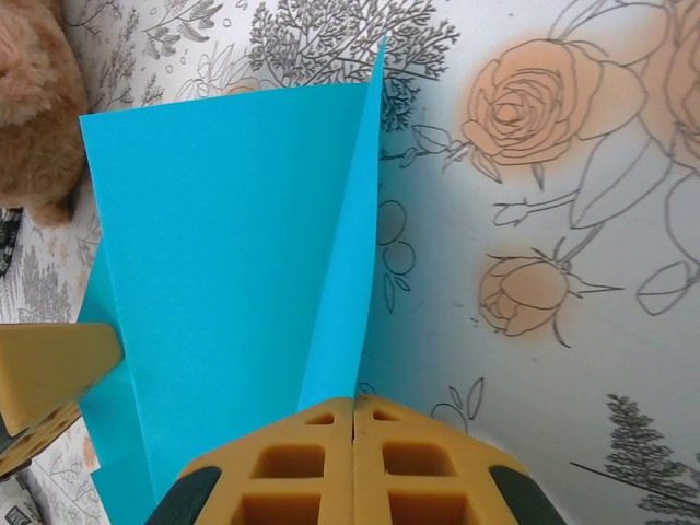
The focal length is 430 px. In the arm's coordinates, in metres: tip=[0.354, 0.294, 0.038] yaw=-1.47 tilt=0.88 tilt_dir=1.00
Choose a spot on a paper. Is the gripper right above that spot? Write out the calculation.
Paper: at (244, 336)
Spot straight below the gripper: (410, 399)
Offset right in the image ≈ -0.033 m
Offset up in the image ≈ 0.015 m
Image right, in the arm's axes = (cos(yaw), sin(yaw)) = (cos(-1.47), sin(-1.47)) = (0.101, -0.995)
Image up, in the arm's axes = (-sin(yaw), cos(yaw)) = (0.995, 0.101)
Move = offset right * image right + offset up * image up = -0.033 * (0.101, -0.995) + 0.015 * (0.995, 0.101) = (0.012, 0.034) m
Target = tip + move = (0.354, 0.294) + (0.012, 0.034) = (0.366, 0.328) m
Length of the move = sqrt(0.012^2 + 0.034^2) = 0.036 m
Lined up (within 0.02 m)? 0.036 >= 0.02, so no
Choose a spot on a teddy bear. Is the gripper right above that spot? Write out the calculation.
Teddy bear: at (42, 86)
Spot straight below the gripper: (410, 399)
Offset right in the image ≈ -0.179 m
Offset up in the image ≈ 0.122 m
Image right, in the arm's axes = (cos(yaw), sin(yaw)) = (cos(-1.47), sin(-1.47)) = (0.101, -0.995)
Image up, in the arm's axes = (-sin(yaw), cos(yaw)) = (0.995, 0.101)
Move = offset right * image right + offset up * image up = -0.179 * (0.101, -0.995) + 0.122 * (0.995, 0.101) = (0.103, 0.190) m
Target = tip + move = (0.354, 0.294) + (0.103, 0.190) = (0.457, 0.484) m
Length of the move = sqrt(0.103^2 + 0.190^2) = 0.216 m
Lined up (within 0.02 m)? 0.216 >= 0.02, so no
